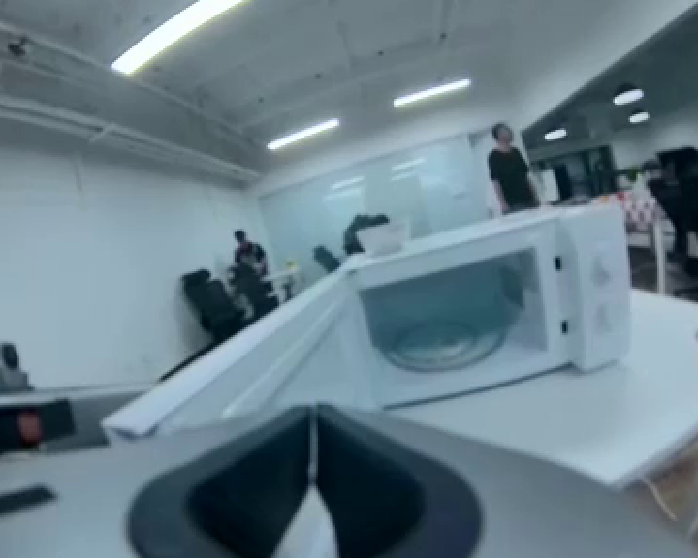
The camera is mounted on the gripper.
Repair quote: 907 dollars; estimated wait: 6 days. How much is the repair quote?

The repair quote is 907 dollars.

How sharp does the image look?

Soft and somewhat blurry

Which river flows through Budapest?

The Danube

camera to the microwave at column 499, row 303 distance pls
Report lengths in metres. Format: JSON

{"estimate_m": 0.60}

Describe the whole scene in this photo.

A white microwave with its door open sits on a white table in a bright, office-like room. Part of a gripper fills the bottom of the view, and a white bowl-like container rests on top of the microwave. Two people are in the background, along with some dark chairs and a glassy wall panel.

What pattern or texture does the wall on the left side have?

Plain white, no clear pattern

